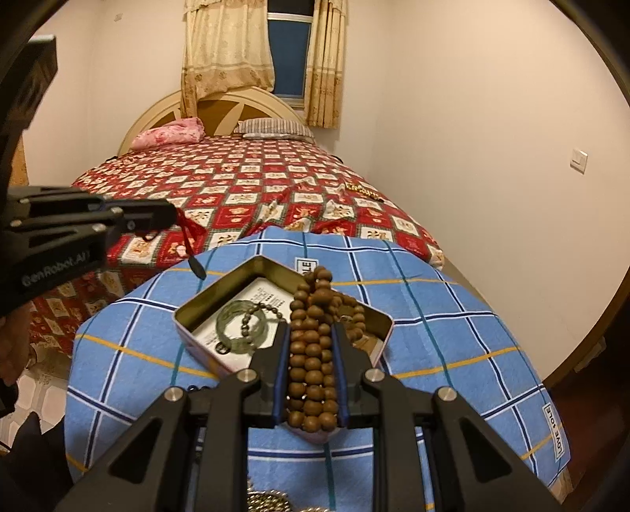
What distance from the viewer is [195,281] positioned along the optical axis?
12.58 inches

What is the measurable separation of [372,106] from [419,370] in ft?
8.077

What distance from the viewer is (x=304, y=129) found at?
1750 mm

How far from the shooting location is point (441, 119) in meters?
1.188

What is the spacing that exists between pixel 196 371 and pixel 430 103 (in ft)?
6.274

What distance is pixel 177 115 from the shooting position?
62.94 inches

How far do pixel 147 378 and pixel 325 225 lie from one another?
418 millimetres

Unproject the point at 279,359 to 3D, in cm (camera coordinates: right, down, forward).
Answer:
(-1.0, 3.4, 8.6)

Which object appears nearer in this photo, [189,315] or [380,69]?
[189,315]

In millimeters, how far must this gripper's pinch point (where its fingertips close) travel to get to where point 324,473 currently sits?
140

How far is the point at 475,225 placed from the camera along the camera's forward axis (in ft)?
3.656

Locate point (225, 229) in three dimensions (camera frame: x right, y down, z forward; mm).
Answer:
(-164, -78, 462)

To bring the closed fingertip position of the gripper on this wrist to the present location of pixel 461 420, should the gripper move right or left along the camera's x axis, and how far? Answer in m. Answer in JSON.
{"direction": "right", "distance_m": 0.043}

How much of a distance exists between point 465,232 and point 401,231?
962 mm

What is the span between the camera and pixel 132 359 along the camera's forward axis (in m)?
0.203

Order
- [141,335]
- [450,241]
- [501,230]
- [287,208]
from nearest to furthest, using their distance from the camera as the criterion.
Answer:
[141,335] → [287,208] → [501,230] → [450,241]

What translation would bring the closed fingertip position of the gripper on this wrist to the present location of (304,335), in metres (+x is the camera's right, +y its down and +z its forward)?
(-0.002, -0.006, -0.021)

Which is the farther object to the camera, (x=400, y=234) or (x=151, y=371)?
(x=400, y=234)

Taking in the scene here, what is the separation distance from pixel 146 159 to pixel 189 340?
146.3cm

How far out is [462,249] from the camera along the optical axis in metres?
1.229

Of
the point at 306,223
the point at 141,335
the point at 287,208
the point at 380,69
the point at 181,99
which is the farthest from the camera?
the point at 380,69

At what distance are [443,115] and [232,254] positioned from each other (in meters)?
1.621

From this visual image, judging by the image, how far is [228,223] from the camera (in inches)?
18.72

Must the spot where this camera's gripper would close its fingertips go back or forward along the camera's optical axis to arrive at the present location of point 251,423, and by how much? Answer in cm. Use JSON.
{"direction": "back", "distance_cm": 6.5}

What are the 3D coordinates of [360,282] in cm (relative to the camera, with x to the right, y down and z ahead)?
(7.9, 2.1, 35.3)

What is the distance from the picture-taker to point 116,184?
2.441 ft
